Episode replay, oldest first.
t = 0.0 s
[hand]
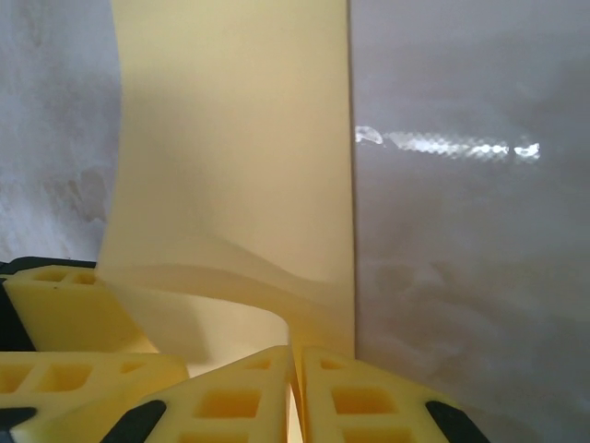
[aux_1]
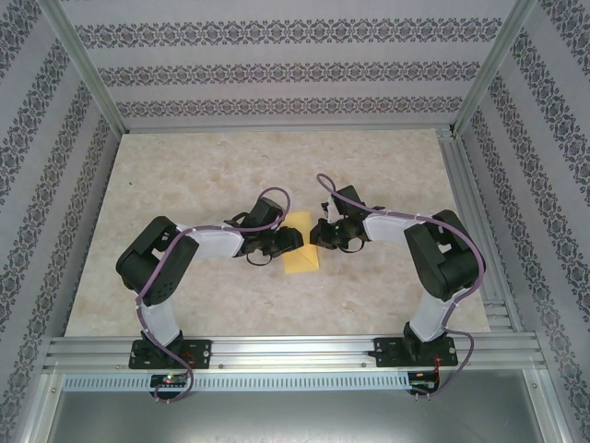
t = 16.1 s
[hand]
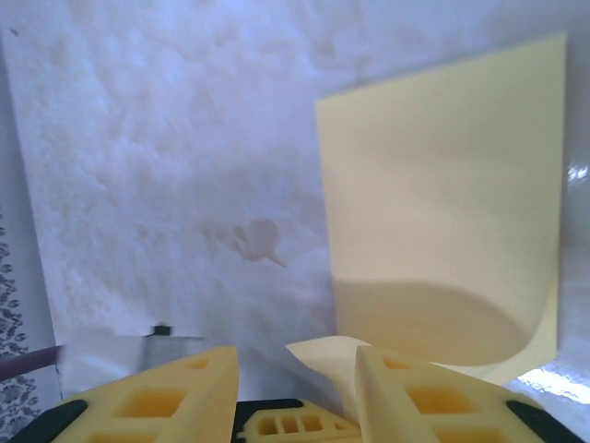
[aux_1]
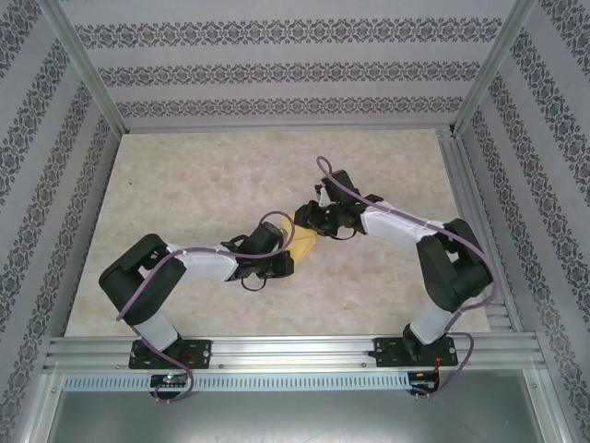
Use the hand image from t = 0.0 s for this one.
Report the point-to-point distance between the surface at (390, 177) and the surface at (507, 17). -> 3.5 cm.
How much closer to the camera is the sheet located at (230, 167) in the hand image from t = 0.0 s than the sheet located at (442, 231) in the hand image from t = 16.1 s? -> 3.5 cm.
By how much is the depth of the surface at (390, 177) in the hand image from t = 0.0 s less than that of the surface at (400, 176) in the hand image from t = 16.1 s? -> 7.1 cm.
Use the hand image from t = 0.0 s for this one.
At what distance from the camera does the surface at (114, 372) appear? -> 9.1 cm.
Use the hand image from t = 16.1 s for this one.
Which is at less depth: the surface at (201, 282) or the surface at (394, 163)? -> The surface at (394, 163).
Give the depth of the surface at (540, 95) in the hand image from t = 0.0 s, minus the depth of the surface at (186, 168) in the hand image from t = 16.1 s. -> -19.0 cm.
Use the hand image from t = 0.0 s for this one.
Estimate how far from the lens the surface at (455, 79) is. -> 6.9 cm.
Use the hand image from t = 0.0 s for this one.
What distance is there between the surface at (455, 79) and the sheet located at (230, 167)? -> 6.4 cm.
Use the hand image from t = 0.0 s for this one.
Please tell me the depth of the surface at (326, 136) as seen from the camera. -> 8.7 cm.
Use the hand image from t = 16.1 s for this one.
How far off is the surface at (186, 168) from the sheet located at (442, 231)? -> 17.8 cm.
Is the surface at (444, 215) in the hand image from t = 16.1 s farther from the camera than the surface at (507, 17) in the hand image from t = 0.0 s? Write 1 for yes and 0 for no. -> 1
